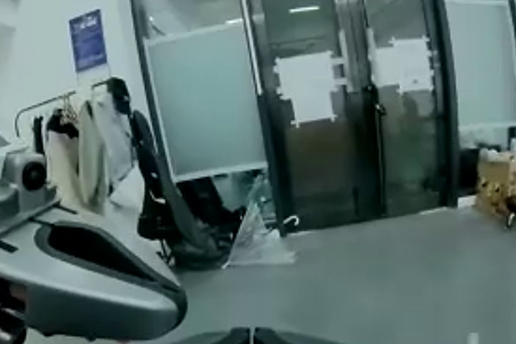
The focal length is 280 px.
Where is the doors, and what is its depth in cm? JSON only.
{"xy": [310, 132], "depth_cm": 233.4}
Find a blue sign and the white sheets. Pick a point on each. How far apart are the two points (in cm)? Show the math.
Blue sign: pixel (85, 42), depth ≈ 190.8 cm
White sheets: pixel (301, 81), depth ≈ 222.6 cm
Gap in the image plane ≈ 174.7 cm
Depth gap = 222.6 − 190.8 = 31.8 cm
Distance = √(gap in the image plane² + depth gap²) = √(174.7² + 31.8²) = 177.6 cm
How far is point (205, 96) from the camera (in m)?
2.328
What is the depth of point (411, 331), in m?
1.199
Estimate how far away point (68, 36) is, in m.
1.901
